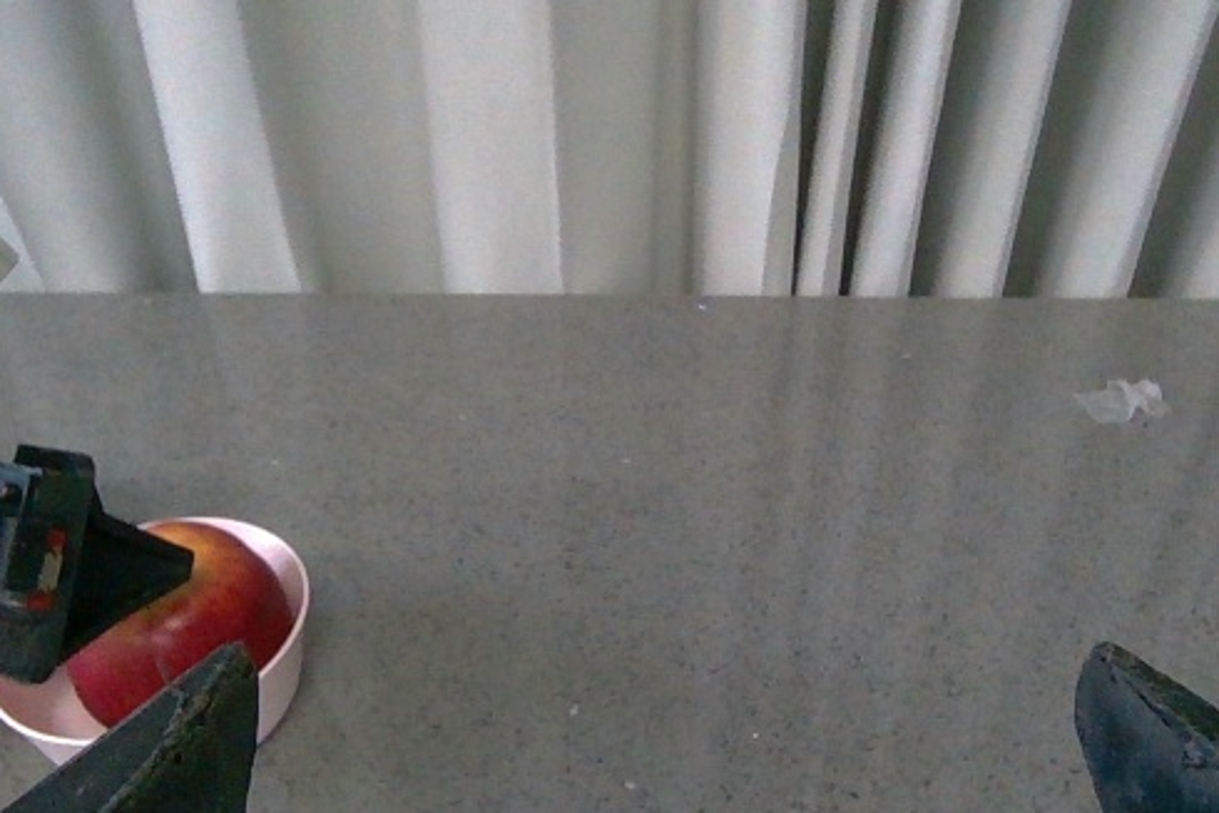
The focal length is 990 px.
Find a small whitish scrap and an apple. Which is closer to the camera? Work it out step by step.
Small whitish scrap: at (1113, 406), depth ≈ 58.9 cm
Apple: at (232, 600), depth ≈ 36.1 cm
Compare the depths: 36.1 < 58.9
Closer to the camera: apple
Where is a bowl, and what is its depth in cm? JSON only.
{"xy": [46, 712], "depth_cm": 37.0}
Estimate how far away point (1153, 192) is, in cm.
64.5
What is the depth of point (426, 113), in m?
0.65
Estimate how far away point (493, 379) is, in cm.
61.6
